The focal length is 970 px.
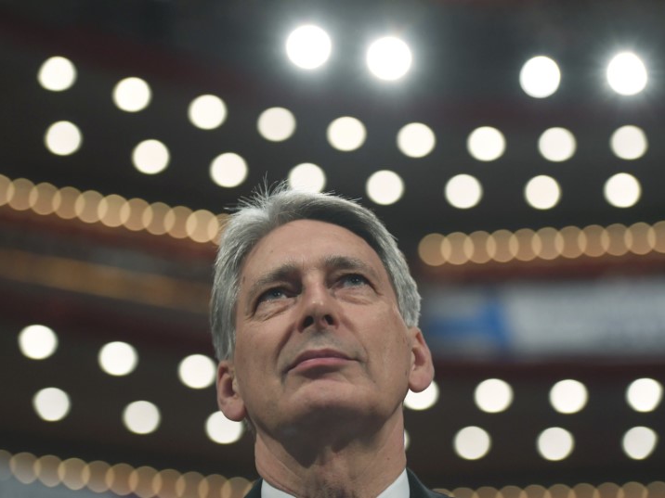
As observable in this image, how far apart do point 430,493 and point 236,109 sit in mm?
12743

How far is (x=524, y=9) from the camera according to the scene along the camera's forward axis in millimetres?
13215

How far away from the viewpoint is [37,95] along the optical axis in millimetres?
14025

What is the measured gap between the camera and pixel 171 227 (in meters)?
15.7

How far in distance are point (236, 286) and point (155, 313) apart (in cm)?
1270

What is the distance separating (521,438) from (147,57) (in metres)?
9.08

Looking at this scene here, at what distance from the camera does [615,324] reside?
15653 millimetres

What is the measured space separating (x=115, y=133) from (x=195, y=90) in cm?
146

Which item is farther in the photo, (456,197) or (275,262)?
(456,197)

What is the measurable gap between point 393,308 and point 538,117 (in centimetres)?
1305

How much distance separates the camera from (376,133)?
15.2m

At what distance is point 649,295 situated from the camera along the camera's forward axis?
15532 millimetres

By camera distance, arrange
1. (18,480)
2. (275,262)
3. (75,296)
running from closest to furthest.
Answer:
(275,262), (18,480), (75,296)

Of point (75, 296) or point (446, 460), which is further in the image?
point (446, 460)

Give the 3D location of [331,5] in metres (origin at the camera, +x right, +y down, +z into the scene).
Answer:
(-0.02, -3.13, 12.45)

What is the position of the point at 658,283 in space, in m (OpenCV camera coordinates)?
(5.23, 0.55, 15.57)

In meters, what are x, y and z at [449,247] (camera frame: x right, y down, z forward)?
(2.00, -0.03, 16.66)

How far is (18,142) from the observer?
14.7 m

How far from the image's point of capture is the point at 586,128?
1492 cm

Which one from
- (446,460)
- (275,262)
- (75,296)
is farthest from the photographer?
(446,460)

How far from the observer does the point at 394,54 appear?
42.4 feet

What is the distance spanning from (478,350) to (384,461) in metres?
13.8
